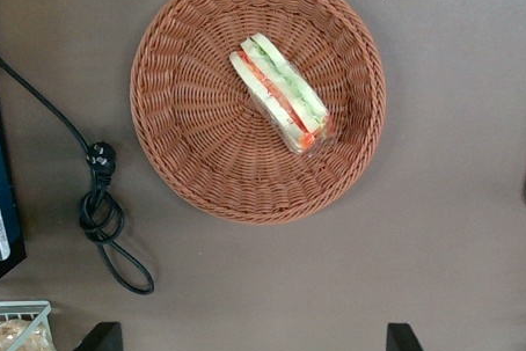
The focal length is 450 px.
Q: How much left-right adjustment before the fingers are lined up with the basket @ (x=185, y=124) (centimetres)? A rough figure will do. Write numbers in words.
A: Left twelve centimetres
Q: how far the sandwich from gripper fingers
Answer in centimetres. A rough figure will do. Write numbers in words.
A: Thirty-four centimetres
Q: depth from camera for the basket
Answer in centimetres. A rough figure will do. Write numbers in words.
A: Fifty-six centimetres
